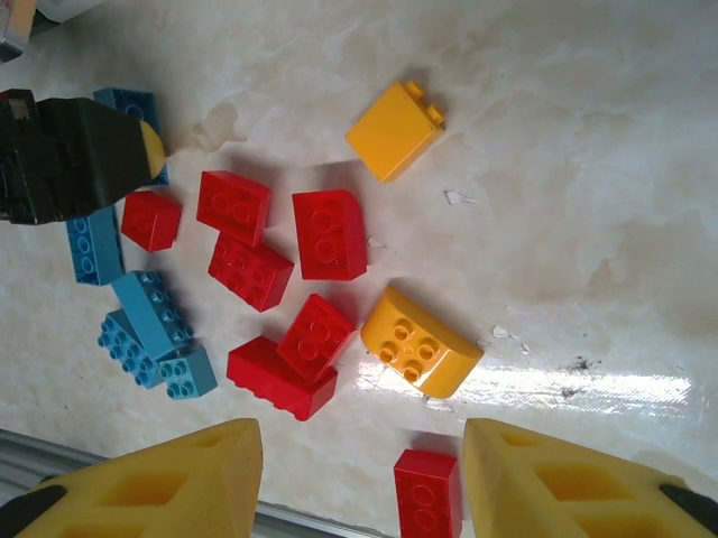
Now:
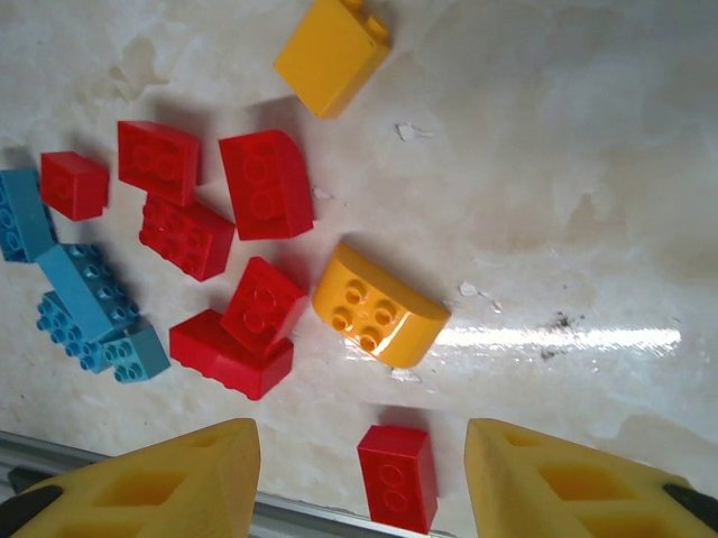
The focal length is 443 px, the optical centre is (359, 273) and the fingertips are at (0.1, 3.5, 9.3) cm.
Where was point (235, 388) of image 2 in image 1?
[285, 409]
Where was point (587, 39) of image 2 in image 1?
[609, 137]
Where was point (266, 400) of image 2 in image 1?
[308, 422]
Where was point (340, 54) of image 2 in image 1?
[404, 133]
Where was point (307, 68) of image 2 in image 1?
[375, 142]
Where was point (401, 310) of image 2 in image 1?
[442, 347]
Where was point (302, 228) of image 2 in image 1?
[358, 271]
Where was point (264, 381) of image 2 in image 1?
[312, 404]
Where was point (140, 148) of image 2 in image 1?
[219, 195]
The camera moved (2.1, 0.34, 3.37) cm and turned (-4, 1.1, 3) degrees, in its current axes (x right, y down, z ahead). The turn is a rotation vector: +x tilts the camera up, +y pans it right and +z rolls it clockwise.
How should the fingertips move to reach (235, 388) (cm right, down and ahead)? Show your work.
Match in image 1: (285, 409)
Lens distortion: small
Without the rotation = (285, 409) rotated by (4, -1.1, -3) degrees = (284, 380)
Disparity in x = 284 - 235 = 49 px
Pixels from centre = 284 - 359 = -75 px
Depth = (focal length * move right - pixels from centre * move ahead) / disparity = (443 * 2.1 - (-75) * 3.37) / 49 = (930.3 - (-252.75)) / 49 = 1183.05 / 49 = 24.1 cm
Right of the camera = (x - centre x) * depth / focal length = (235 - 359) * 24.1 / 443 = -6.7 cm
Down from the camera = (y - centre y) * depth / focal length = (388 - 273) * 24.1 / 443 = 6.3 cm
Offset = (right, down, depth) - fingertips = (-6.7, 6.3, 24.1) - (0.1, 3.5, 9.3) = (-6.8, 2.8, 14.8) cm
Would closing now pinch that exact spot? no
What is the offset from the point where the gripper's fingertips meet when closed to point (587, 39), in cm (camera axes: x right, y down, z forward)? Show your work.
Match in image 1: (609, 137)
Lens distortion: small
Without the rotation = (609, 137) rotated by (4, -1.1, -3) degrees = (596, 91)
Disparity in y = 91 - 39 = 52 px
Pixels from centre = 91 - 273 = -182 px
Depth = (focal length * move down - pixels from centre * move ahead) / disparity = (443 * 0.34 - (-182) * 3.37) / 52 = (150.62 - (-613.34)) / 52 = 763.96 / 52 = 14.7 cm
Right of the camera ~ 7.7 cm
Down from the camera ~ -7.9 cm
Offset = (right, down, depth) - fingertips = (7.7, -7.9, 14.7) - (0.1, 3.5, 9.3) = (7.6, -11.4, 5.4) cm
Would closing now pinch that exact spot? no
